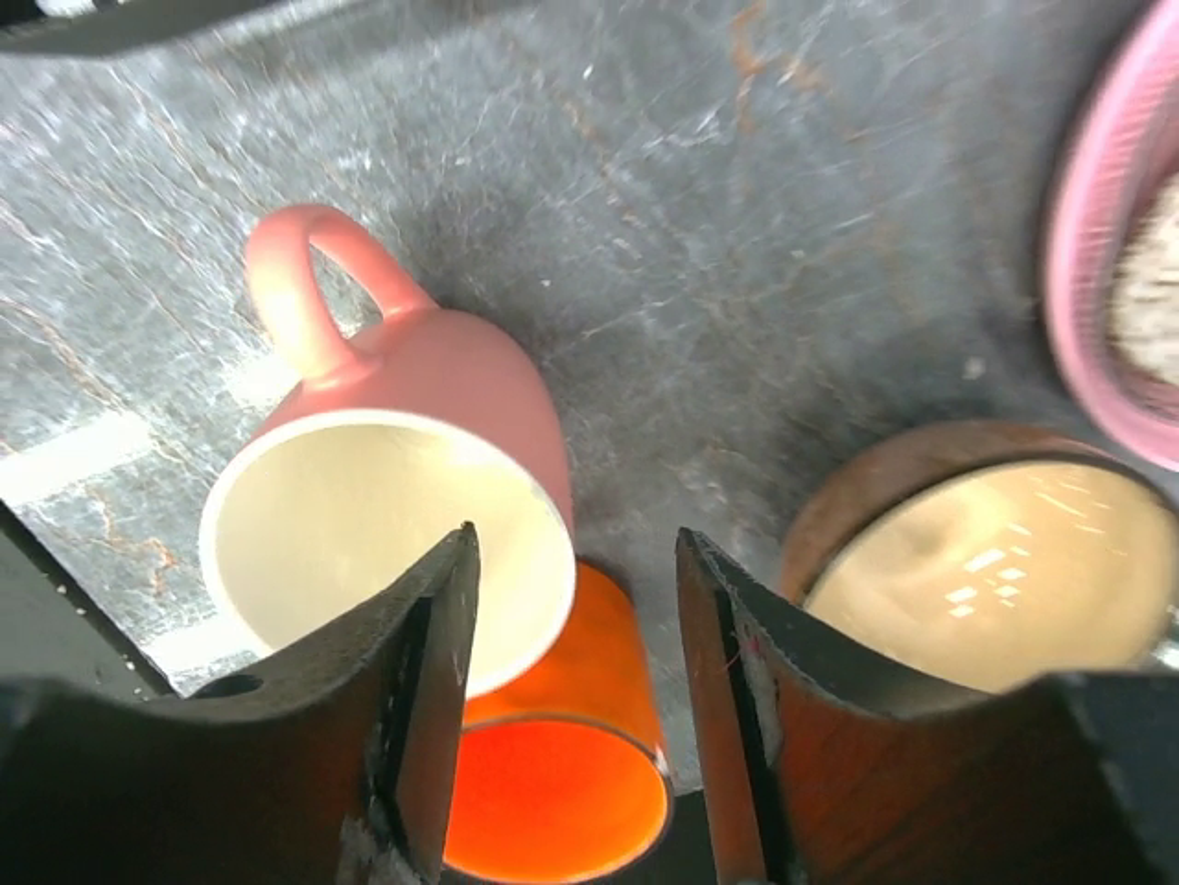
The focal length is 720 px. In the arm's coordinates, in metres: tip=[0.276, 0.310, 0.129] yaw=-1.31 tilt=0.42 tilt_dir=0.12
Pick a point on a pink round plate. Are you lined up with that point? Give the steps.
Pink round plate: pixel (1087, 240)
Where the gripper would land: (573, 507)
Gap right in the picture ≈ 0.159 m
Gap up in the picture ≈ 0.045 m
Picture right, in the arm's axes = (cos(yaw), sin(yaw)) = (cos(-1.31), sin(-1.31)) = (0.258, -0.966)
Picture up, in the arm's axes = (-sin(yaw), cos(yaw)) = (0.966, 0.258)
Move = gap right × picture right + gap up × picture up = 0.159 × (0.258, -0.966) + 0.045 × (0.966, 0.258) = (0.084, -0.142) m
Target = tip + move = (0.276, 0.310) + (0.084, -0.142) = (0.360, 0.168) m
Distance to move = √(0.084² + (-0.142)²) = 0.165 m
Lined up (within 0.02 m)? 0.165 ≥ 0.02, so no
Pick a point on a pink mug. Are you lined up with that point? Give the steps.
Pink mug: pixel (396, 498)
Where the gripper would land: (573, 507)
Gap right in the picture ≈ -0.055 m
Gap up in the picture ≈ -0.036 m
Picture right, in the arm's axes = (cos(yaw), sin(yaw)) = (cos(-1.31), sin(-1.31)) = (0.258, -0.966)
Picture up, in the arm's axes = (-sin(yaw), cos(yaw)) = (0.966, 0.258)
Move = gap right × picture right + gap up × picture up = -0.055 × (0.258, -0.966) + (-0.036) × (0.966, 0.258) = (-0.049, 0.044) m
Target = tip + move = (0.276, 0.310) + (-0.049, 0.044) = (0.227, 0.354) m
Distance to move = √((-0.049)² + 0.044²) = 0.066 m
Lined up (within 0.02 m)? 0.066 ≥ 0.02, so no
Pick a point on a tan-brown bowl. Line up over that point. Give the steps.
Tan-brown bowl: pixel (977, 554)
Where the gripper would land: (573, 507)
Gap right in the picture ≈ 0.158 m
Gap up in the picture ≈ -0.074 m
Picture right, in the arm's axes = (cos(yaw), sin(yaw)) = (cos(-1.31), sin(-1.31)) = (0.258, -0.966)
Picture up, in the arm's axes = (-sin(yaw), cos(yaw)) = (0.966, 0.258)
Move = gap right × picture right + gap up × picture up = 0.158 × (0.258, -0.966) + (-0.074) × (0.966, 0.258) = (-0.031, -0.172) m
Target = tip + move = (0.276, 0.310) + (-0.031, -0.172) = (0.245, 0.138) m
Distance to move = √((-0.031)² + (-0.172)²) = 0.175 m
Lined up before the move (within 0.02 m)? 0.175 ≥ 0.02, so no
